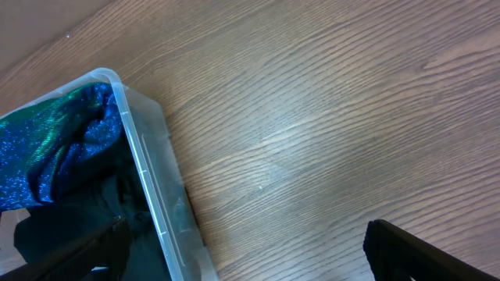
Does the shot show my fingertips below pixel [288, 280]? no
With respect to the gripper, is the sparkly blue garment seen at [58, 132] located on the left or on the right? left
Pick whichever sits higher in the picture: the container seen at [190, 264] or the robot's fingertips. the robot's fingertips
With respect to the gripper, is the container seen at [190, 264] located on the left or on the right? left
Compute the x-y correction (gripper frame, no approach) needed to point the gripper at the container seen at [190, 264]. 3.2 inches left and 9.4 inches down
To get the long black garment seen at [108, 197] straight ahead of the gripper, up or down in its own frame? down
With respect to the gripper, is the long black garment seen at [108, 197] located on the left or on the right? left
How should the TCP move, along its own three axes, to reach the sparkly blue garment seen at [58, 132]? 9.8 inches left, 2.2 inches down and 9.0 inches forward
